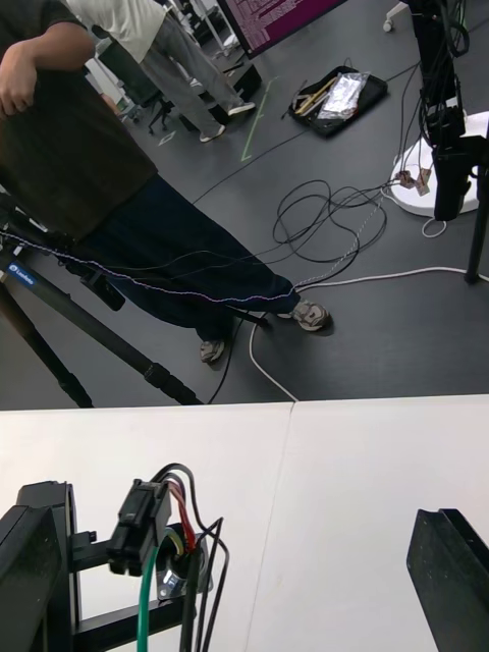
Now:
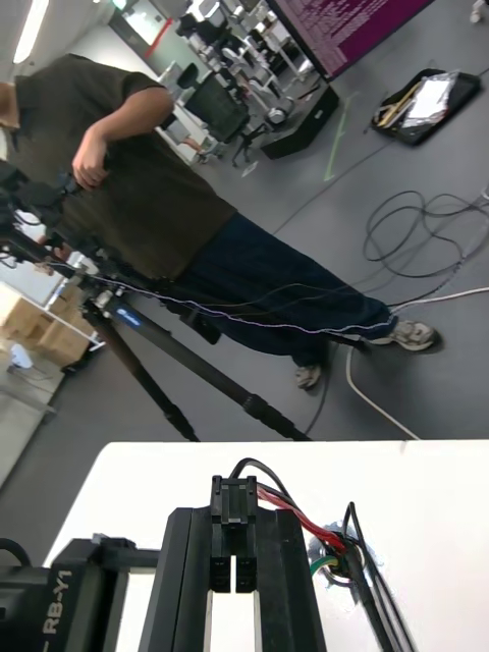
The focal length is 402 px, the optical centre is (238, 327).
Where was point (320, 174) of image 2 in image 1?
[237, 153]
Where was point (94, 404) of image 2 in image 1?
out of view
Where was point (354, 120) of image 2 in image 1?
[273, 104]
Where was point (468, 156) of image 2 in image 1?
[371, 154]
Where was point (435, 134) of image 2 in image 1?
[345, 130]
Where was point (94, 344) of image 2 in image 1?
out of view
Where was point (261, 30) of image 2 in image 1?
out of view
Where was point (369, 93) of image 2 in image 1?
[289, 79]
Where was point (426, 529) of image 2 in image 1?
[305, 477]
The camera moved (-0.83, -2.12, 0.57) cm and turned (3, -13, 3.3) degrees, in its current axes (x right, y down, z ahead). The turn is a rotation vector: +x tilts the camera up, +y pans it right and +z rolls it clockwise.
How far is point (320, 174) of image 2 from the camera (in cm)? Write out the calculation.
Same point in image 1: (237, 153)
Lens distortion: small
With the camera's turn undone = (237, 153) rotated by (-3, 13, -3.3) degrees = (319, 172)
Shift in y = 172 - 174 = -2 px, too small to triangulate
Depth by eye ≈ 262.5 cm
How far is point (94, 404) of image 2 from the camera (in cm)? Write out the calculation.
Same point in image 1: out of view, so can't triangulate
Depth by eye ≈ 360.6 cm
